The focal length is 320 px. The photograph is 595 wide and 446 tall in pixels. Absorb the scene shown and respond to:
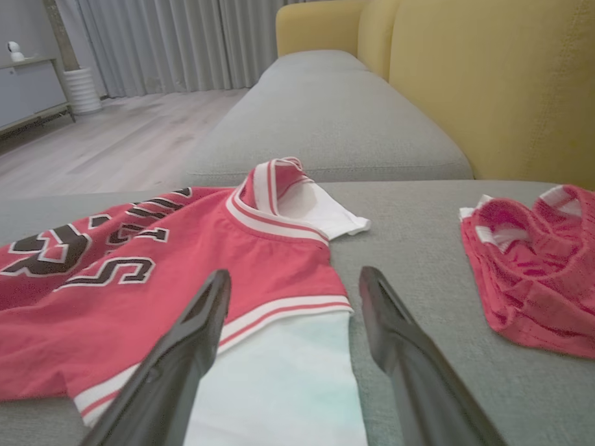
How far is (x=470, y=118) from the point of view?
24.81 inches

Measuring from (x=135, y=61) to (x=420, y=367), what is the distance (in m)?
4.188

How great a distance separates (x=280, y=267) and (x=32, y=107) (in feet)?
9.433

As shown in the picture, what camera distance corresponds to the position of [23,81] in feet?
7.133

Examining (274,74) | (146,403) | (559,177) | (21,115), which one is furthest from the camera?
(21,115)

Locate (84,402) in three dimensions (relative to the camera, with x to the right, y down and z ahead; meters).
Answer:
(-0.109, 0.091, 0.150)

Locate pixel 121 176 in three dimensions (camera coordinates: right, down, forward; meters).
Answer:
(-0.848, -0.225, 1.535)

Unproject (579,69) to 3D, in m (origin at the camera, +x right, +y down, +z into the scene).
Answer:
(0.363, -0.199, 0.420)

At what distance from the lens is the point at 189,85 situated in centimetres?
354.8

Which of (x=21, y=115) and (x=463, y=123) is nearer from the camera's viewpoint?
(x=463, y=123)

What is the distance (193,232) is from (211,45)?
364.1 centimetres

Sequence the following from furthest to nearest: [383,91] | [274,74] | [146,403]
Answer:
[274,74] > [383,91] > [146,403]

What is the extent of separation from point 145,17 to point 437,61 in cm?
344.6

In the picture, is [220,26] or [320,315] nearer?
[320,315]

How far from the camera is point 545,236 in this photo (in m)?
0.204

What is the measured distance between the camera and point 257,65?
11.195 ft

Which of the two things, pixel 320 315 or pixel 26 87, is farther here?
pixel 26 87

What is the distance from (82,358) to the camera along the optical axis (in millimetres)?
172

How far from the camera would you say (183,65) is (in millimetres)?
3451

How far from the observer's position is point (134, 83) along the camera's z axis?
3572mm

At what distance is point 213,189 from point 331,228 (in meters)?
0.128

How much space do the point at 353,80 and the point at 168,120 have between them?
1742mm

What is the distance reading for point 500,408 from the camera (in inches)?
6.04
